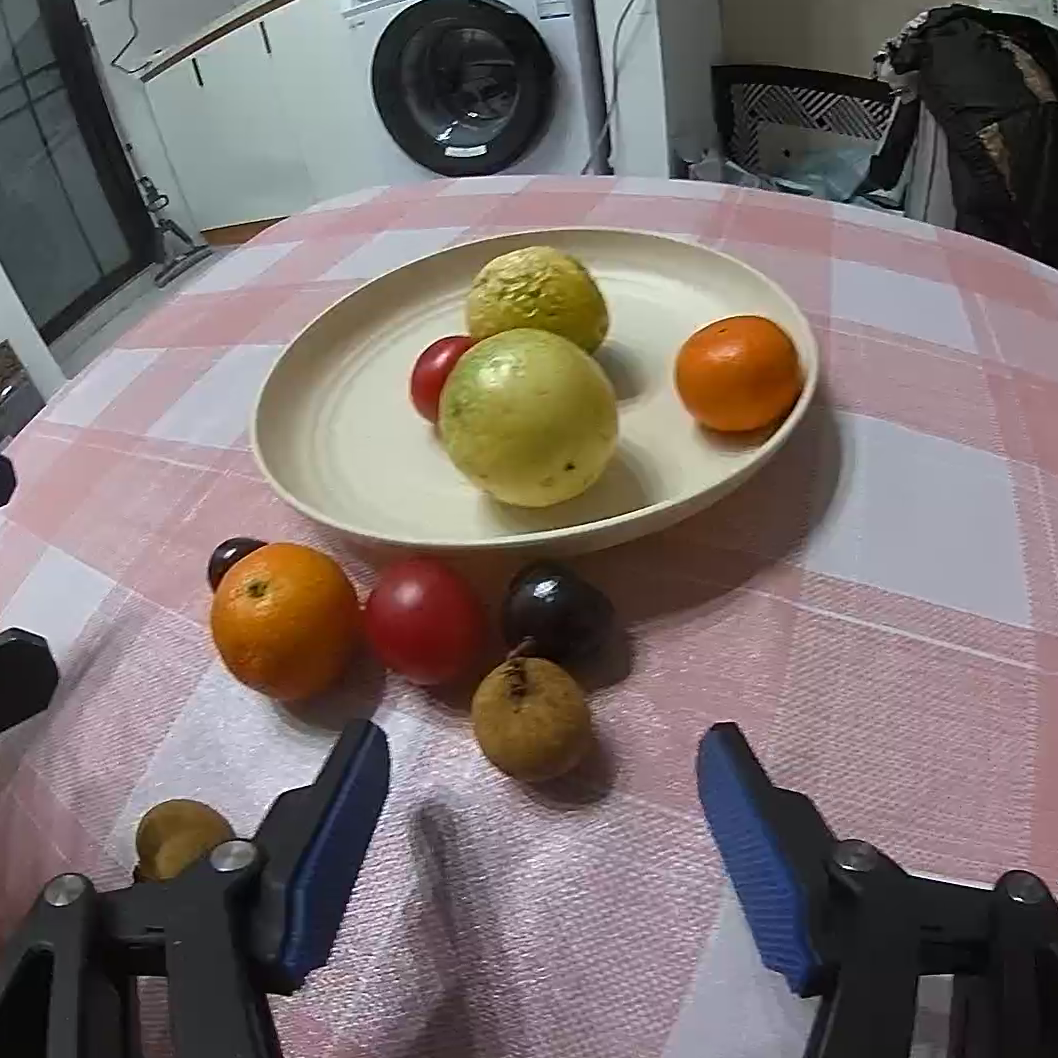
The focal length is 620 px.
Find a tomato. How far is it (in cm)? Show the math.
Pixel: (425, 621)
Edge pixels: (405, 561), (445, 681)
Size in the image = √((445 − 405)² + (681 − 561)²) = 126 px
True size ≈ 2.9 cm
Depth = focal length × true size / size in the image = 620 × 2.9 / 126 = 14.3 cm
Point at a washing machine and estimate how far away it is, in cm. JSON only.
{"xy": [525, 89], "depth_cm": 99.9}
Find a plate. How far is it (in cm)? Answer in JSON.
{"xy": [342, 441], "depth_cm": 21.2}
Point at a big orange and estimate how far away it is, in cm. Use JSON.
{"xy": [287, 617], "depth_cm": 13.1}
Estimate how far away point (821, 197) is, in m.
1.166
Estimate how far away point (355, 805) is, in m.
0.094
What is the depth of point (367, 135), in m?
1.431
